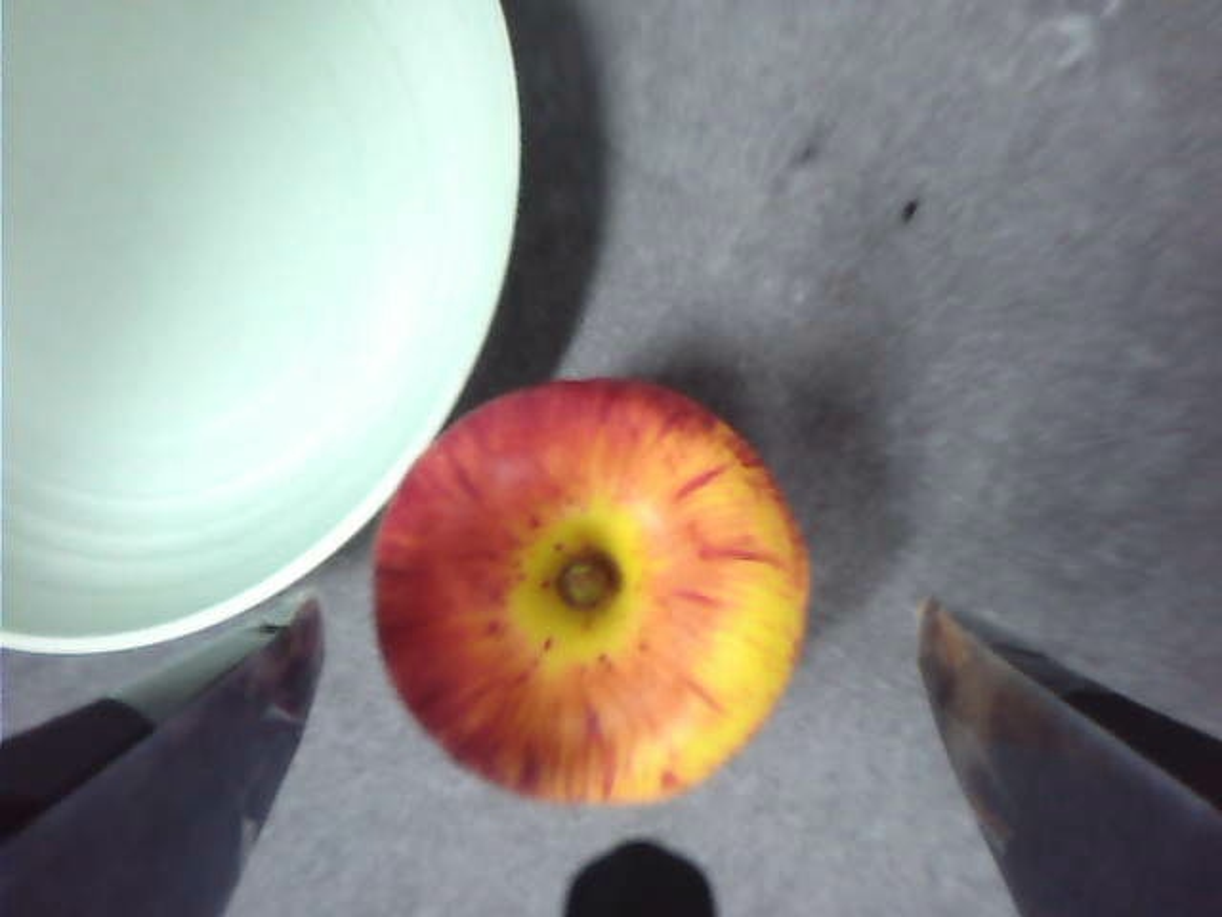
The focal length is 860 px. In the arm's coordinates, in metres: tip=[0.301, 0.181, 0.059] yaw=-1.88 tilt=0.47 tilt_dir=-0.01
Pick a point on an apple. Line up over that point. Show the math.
Apple: at (596, 568)
Where the gripper would land: (625, 622)
Gap right in the image ≈ -0.003 m
Gap up in the image ≈ 0.009 m
Image right, in the arm's axes = (cos(yaw), sin(yaw)) = (cos(-1.88), sin(-1.88)) = (-0.304, -0.953)
Image up, in the arm's axes = (-sin(yaw), cos(yaw)) = (0.953, -0.304)
Move = gap right * image right + gap up * image up = -0.003 * (-0.304, -0.953) + 0.009 * (0.953, -0.304) = (0.009, 0.000) m
New position = tip + move = (0.301, 0.181) + (0.009, 0.000) = (0.310, 0.181) m
Length of the move = sqrt(0.009^2 + 0.000^2) = 0.009 m
Already lined up (within 0.02 m)? 0.009 < 0.02, so yes
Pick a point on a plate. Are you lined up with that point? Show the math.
Plate: at (260, 195)
Where the gripper would land: (625, 622)
Gap right in the image ≈ -0.094 m
Gap up in the image ≈ 0.091 m
Image right, in the arm's axes = (cos(yaw), sin(yaw)) = (cos(-1.88), sin(-1.88)) = (-0.304, -0.953)
Image up, in the arm's axes = (-sin(yaw), cos(yaw)) = (0.953, -0.304)
Move = gap right * image right + gap up * image up = -0.094 * (-0.304, -0.953) + 0.091 * (0.953, -0.304) = (0.115, 0.062) m
New position = tip + move = (0.301, 0.181) + (0.115, 0.062) = (0.416, 0.243) m
Length of the move = sqrt(0.115^2 + 0.062^2) = 0.131 m
Lined up (within 0.02 m)? 0.131 >= 0.02, so no
